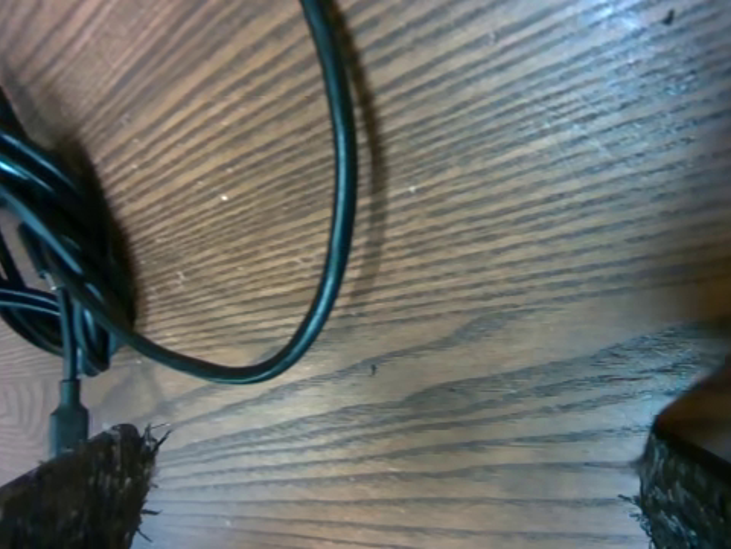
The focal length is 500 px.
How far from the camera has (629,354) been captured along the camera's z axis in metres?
0.09

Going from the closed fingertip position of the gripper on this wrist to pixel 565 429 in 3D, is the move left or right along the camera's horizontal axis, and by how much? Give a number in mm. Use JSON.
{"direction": "right", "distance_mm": 37}

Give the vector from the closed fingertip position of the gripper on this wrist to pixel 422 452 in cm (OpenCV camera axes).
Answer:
(0.9, 1.4, 4.0)

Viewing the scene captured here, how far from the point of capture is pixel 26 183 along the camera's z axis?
6.85 inches

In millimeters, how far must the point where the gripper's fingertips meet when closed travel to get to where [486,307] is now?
35

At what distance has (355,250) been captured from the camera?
0.400 feet

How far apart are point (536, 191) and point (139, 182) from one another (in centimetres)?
13.2

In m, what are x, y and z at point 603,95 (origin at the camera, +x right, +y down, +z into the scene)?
(0.039, -0.029, 0.077)

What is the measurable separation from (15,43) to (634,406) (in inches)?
8.74

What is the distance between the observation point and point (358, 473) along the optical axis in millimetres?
156

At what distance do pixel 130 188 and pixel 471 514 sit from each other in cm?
14.8

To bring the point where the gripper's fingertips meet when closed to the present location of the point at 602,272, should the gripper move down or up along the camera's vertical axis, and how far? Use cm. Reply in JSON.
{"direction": "up", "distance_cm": 3.5}

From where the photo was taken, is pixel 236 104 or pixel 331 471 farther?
pixel 331 471

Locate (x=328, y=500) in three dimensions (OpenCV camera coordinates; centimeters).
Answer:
(-1.3, 7.8, 17.2)

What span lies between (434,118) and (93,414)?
0.869 ft

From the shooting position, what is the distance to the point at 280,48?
113mm

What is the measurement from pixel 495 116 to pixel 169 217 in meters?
0.12

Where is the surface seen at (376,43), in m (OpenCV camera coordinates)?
(0.002, -0.046, 0.098)

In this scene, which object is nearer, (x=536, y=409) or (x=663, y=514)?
(x=663, y=514)

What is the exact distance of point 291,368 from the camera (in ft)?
0.51

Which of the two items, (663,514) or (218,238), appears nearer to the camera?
(663,514)

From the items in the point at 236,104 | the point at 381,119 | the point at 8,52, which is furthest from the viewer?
the point at 8,52

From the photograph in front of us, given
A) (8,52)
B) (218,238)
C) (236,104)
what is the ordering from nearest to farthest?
(236,104), (218,238), (8,52)

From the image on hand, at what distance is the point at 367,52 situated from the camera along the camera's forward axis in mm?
100

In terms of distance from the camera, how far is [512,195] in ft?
0.30

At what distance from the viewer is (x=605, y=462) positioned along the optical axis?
0.10 meters

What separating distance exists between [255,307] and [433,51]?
0.309 ft
